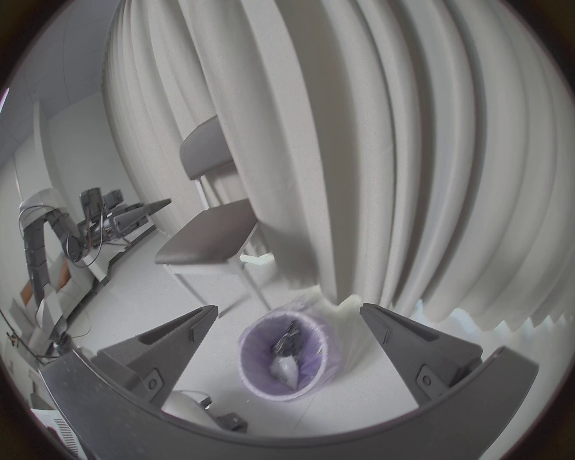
### What is the distance between the camera and point (247, 275) (inches)?
16.4 in.

### what depth is point (327, 151) at
Report lengths in inches.
11.3 in.

### what is distance of point (290, 110) to the camera
Report lengths in inches.
11.8 in.

### Camera-to-point (196, 331) range (inches)?
2.5 in.

### Tell me how far into the scene point (225, 280) sits, measured from the camera. Report lengths in inches.
36.1 in.

### Point (307, 98) is how far from the camera (inches)?
8.9 in.

### Find the depth of point (236, 176). Report lengths in inches.
27.4 in.

